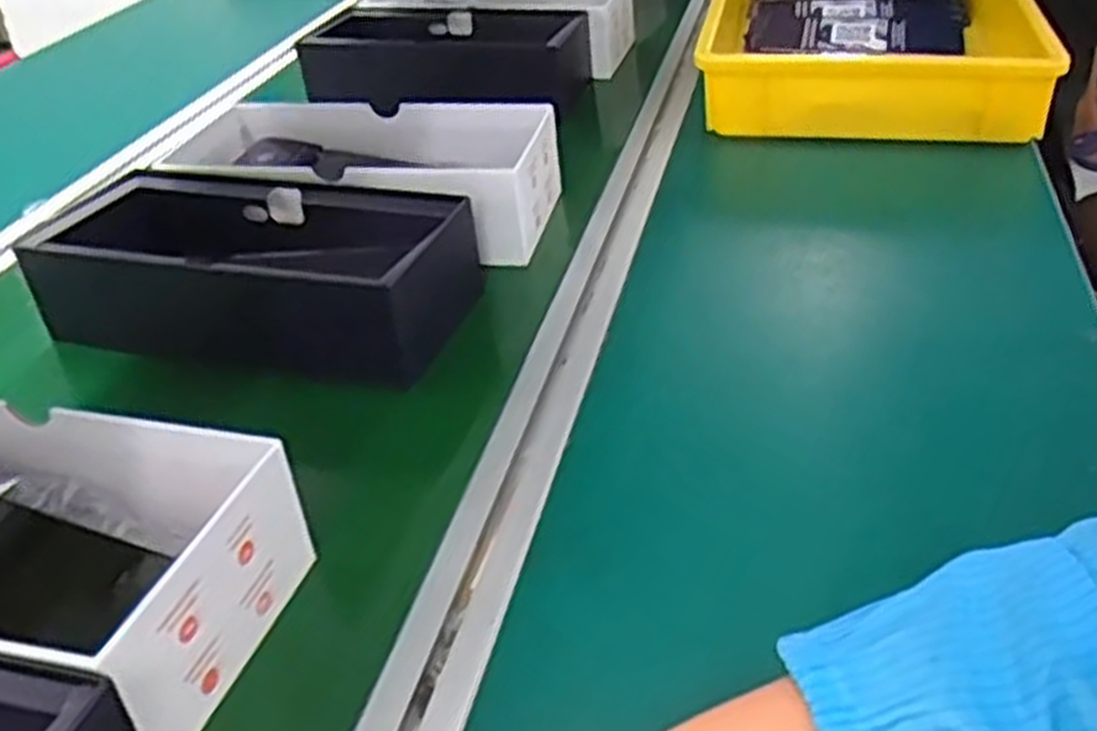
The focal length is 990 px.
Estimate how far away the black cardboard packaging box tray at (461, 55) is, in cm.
96.2
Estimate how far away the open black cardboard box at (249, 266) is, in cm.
63.5
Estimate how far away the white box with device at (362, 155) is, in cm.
72.7
